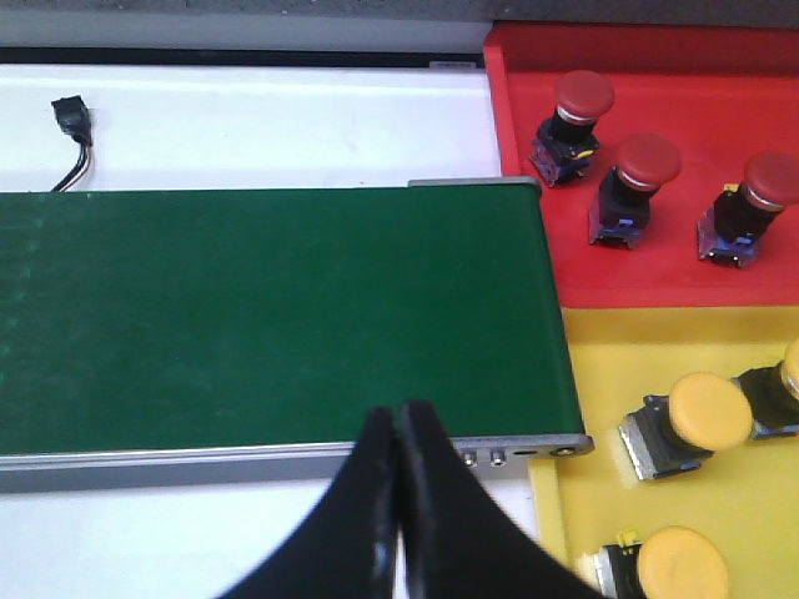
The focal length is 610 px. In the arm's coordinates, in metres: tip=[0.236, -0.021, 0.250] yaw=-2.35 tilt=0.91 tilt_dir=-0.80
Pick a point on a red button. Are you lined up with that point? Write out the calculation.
Red button: pixel (583, 92)
Spot straight below the gripper: (402, 590)
Error right in the image ≈ 0.120 m
Error up in the image ≈ 0.271 m
Image right, in the arm's axes = (cos(yaw), sin(yaw)) = (cos(-2.35), sin(-2.35)) = (-0.703, -0.711)
Image up, in the arm's axes = (-sin(yaw), cos(yaw)) = (0.711, -0.703)
Move = error right · image right + error up · image up = 0.120 · (-0.703, -0.711) + 0.271 · (0.711, -0.703) = (0.108, -0.276) m
New position = tip + move = (0.236, -0.021) + (0.108, -0.276) = (0.344, -0.297) m
Length of the move = √(0.108² + (-0.276)²) = 0.296 m
Lined up (within 0.02 m)? 0.296 ≥ 0.02, so no
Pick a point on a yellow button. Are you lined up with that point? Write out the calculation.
Yellow button: pixel (708, 408)
Spot straight below the gripper: (402, 590)
Error right in the image ≈ 0.145 m
Error up in the image ≈ 0.068 m
Image right, in the arm's axes = (cos(yaw), sin(yaw)) = (cos(-2.35), sin(-2.35)) = (-0.703, -0.711)
Image up, in the arm's axes = (-sin(yaw), cos(yaw)) = (0.711, -0.703)
Move = error right · image right + error up · image up = 0.145 · (-0.703, -0.711) + 0.068 · (0.711, -0.703) = (-0.054, -0.151) m
New position = tip + move = (0.236, -0.021) + (-0.054, -0.151) = (0.182, -0.172) m
Length of the move = √((-0.054)² + (-0.151)²) = 0.160 m
Lined up (within 0.02 m)? 0.160 ≥ 0.02, so no
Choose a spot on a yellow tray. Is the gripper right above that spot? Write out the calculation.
Yellow tray: pixel (739, 499)
Spot straight below the gripper: (402, 590)
Error right in the image ≈ 0.188 m
Error up in the image ≈ 0.042 m
Image right, in the arm's axes = (cos(yaw), sin(yaw)) = (cos(-2.35), sin(-2.35)) = (-0.703, -0.711)
Image up, in the arm's axes = (-sin(yaw), cos(yaw)) = (0.711, -0.703)
Move = error right · image right + error up · image up = 0.188 · (-0.703, -0.711) + 0.042 · (0.711, -0.703) = (-0.102, -0.163) m
New position = tip + move = (0.236, -0.021) + (-0.102, -0.163) = (0.134, -0.184) m
Length of the move = √((-0.102)² + (-0.163)²) = 0.192 m
Lined up (within 0.02 m)? 0.192 ≥ 0.02, so no
